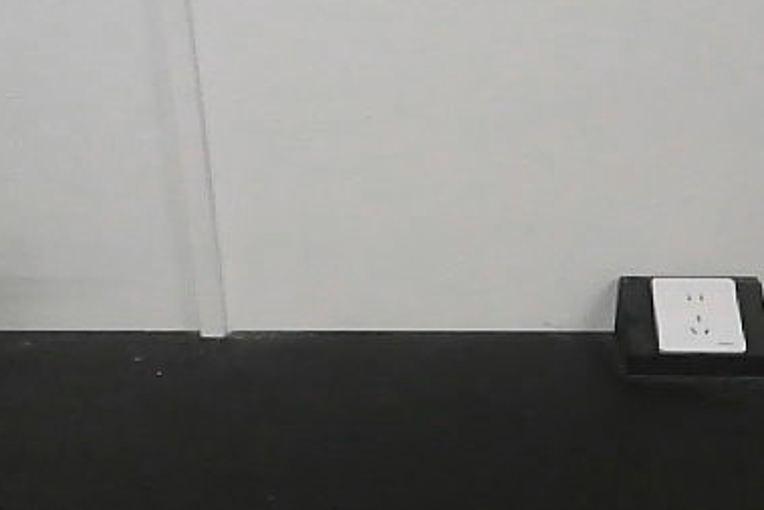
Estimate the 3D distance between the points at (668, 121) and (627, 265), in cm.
15.6
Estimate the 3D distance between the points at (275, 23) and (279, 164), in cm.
14.2
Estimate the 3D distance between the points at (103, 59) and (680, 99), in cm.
56.4
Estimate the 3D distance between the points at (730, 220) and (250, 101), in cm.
49.9
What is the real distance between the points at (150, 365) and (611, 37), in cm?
57.0
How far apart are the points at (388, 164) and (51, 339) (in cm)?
42.4
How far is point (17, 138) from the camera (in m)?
1.004
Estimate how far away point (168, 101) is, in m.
0.971
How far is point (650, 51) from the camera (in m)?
0.948
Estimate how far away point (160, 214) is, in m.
1.026
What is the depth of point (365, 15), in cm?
93.9
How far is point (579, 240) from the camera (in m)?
1.034
